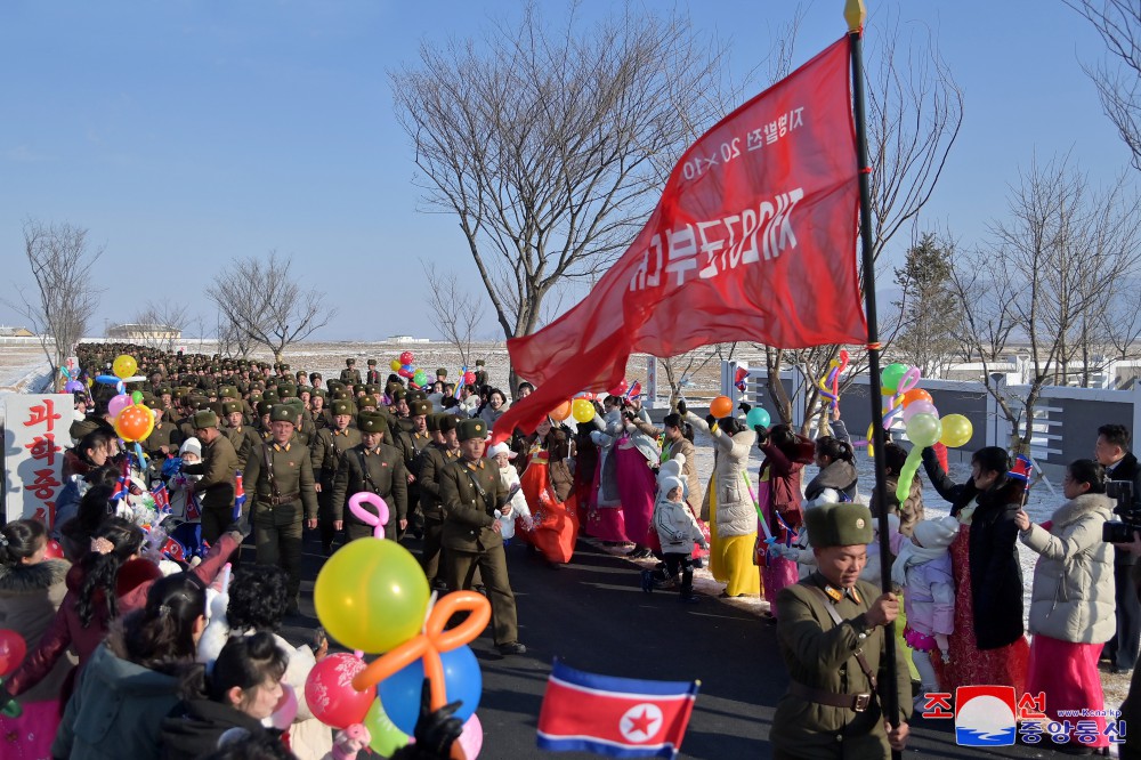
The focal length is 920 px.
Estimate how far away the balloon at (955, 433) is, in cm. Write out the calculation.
Opposite edges: (941, 430), (973, 430)
Real span: about 22.3 cm
Apparent span = 973 - 941 = 32 px
Depth = focal length * real span / apparent span = 920 * 22.3 / 32 = 641.1 cm
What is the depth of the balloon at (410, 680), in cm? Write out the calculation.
Opposite edges: (382, 707), (482, 677)
Real span: about 34.3 cm
Apparent span = sqrt((482 - 382)^2 + (707 - 677)^2) = 104 px
Depth = focal length * real span / apparent span = 920 * 34.3 / 104 = 303.4 cm
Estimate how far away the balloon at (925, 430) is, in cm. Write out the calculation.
Opposite edges: (905, 430), (941, 430)
Real span: about 23.5 cm
Apparent span = 941 - 905 = 36 px
Depth = focal length * real span / apparent span = 920 * 23.5 / 36 = 600.6 cm
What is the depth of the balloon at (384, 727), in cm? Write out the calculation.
Opposite edges: (372, 702), (408, 743)
Real span: about 19.0 cm
Apparent span = sqrt((408 - 372)^2 + (743 - 702)^2) = 55 px
Depth = focal length * real span / apparent span = 920 * 19.0 / 55 = 317.8 cm
